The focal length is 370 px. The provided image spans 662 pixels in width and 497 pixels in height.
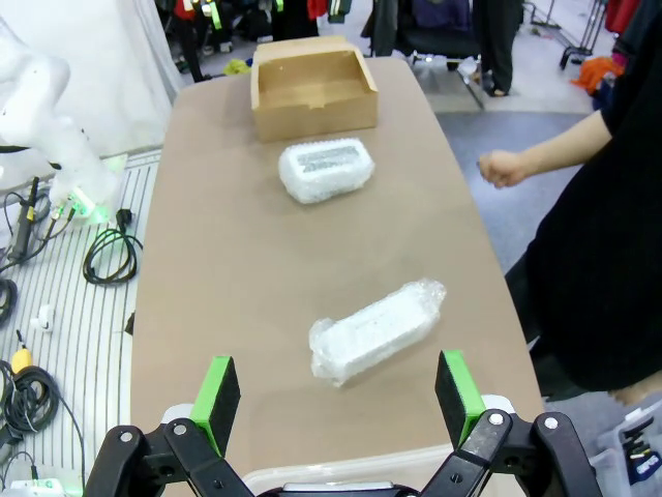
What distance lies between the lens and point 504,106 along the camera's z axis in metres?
2.205

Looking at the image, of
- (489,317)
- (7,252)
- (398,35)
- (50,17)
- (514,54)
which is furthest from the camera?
(514,54)

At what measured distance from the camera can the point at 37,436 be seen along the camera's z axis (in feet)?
1.816

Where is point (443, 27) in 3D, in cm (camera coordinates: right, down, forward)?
(69.4, -141.5, 197.1)

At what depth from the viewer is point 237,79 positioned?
871 millimetres

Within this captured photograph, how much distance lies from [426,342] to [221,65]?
2.640m

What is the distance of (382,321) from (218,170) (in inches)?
17.79

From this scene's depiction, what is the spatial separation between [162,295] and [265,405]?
248 millimetres

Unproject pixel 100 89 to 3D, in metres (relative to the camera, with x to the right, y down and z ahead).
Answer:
(-1.180, -0.852, 1.548)

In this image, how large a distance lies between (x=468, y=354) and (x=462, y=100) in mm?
2168

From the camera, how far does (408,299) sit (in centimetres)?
46.5

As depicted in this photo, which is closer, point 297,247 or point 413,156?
point 297,247

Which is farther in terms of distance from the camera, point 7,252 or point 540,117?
point 540,117

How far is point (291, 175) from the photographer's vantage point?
60.6cm

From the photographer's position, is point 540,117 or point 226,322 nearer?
point 226,322

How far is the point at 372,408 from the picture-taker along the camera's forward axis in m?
0.471

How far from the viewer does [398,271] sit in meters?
0.575

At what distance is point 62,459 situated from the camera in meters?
0.534

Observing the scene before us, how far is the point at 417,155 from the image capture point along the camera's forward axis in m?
0.699

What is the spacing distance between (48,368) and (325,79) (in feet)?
3.023

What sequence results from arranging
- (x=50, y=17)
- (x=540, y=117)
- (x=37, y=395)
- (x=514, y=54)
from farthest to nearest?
(x=514, y=54), (x=540, y=117), (x=50, y=17), (x=37, y=395)

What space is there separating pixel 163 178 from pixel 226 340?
0.380m

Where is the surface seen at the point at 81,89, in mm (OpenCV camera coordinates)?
(-1285, -855, 1504)
